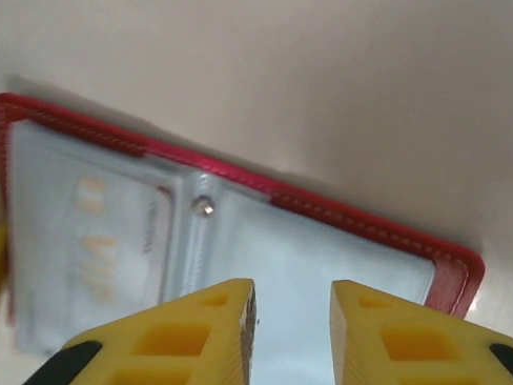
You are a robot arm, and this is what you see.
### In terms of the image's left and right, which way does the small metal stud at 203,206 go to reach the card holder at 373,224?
right

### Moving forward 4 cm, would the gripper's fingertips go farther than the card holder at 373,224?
Yes

